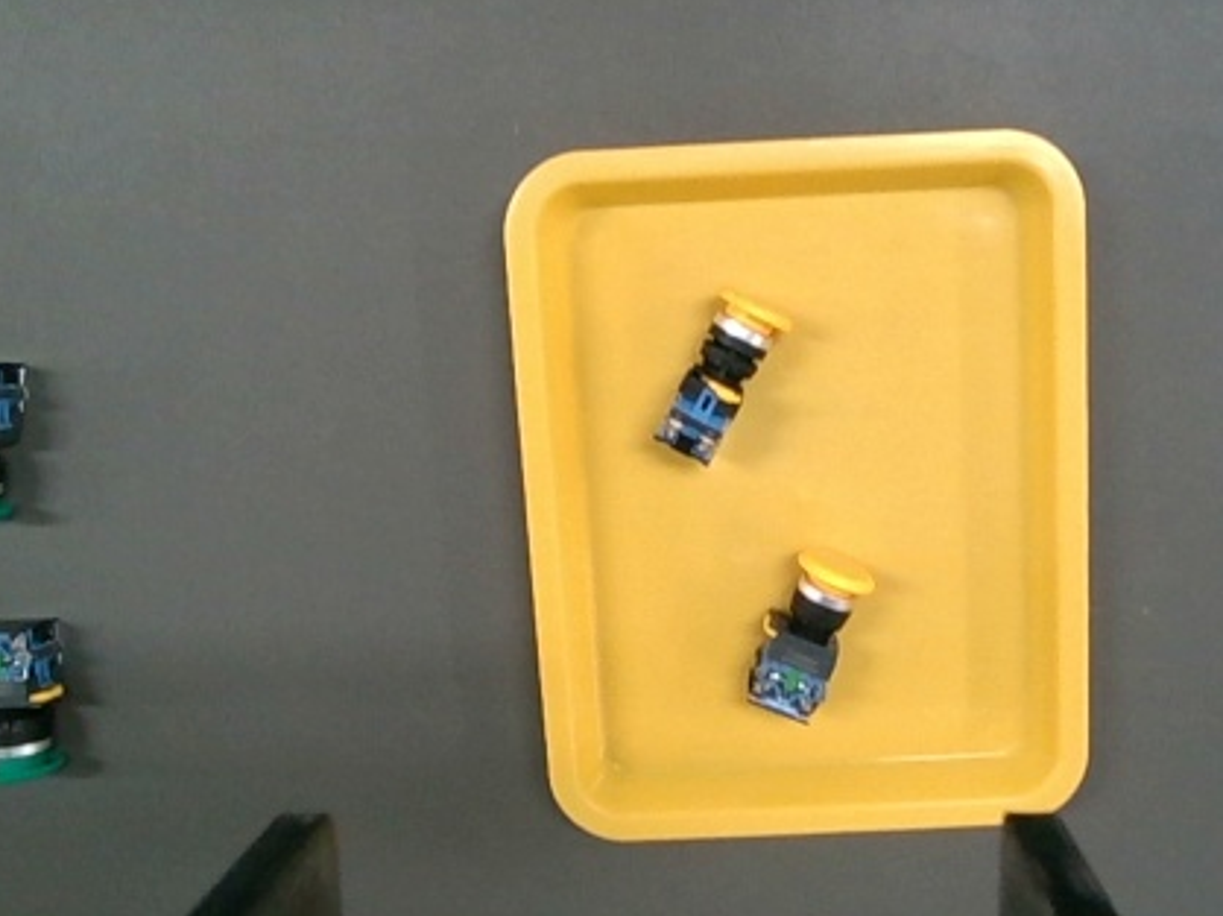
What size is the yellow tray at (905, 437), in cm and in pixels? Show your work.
Real span ≈ 33.2 cm
Edge pixels: (791, 140), (821, 830)
Apparent span = √((821 - 791)² + (830 - 140)²) = 691 px
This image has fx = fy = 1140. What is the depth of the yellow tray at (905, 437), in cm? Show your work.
Distance from the camera = focal length × real span / apparent span = 1140 × 33.2 / 691 = 54.8 cm
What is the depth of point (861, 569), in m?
0.554
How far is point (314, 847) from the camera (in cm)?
14.5
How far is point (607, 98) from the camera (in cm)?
53.9
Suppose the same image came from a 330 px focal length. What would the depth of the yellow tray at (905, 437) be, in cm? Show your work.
Distance from the camera = focal length × real span / apparent span = 330 × 33.2 / 691 = 15.9 cm
